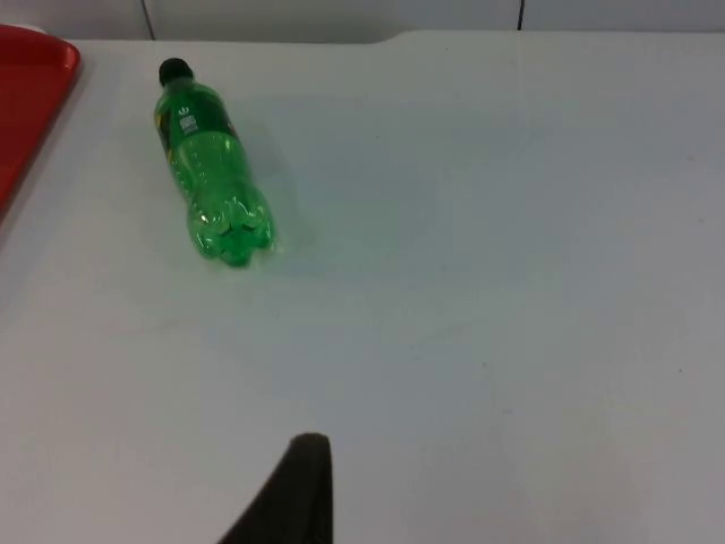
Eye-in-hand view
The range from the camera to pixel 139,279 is 53 centimetres.
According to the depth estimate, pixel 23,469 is 43 centimetres from the camera.
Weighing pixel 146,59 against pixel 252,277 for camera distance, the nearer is pixel 252,277.
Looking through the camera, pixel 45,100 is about 67 centimetres away.
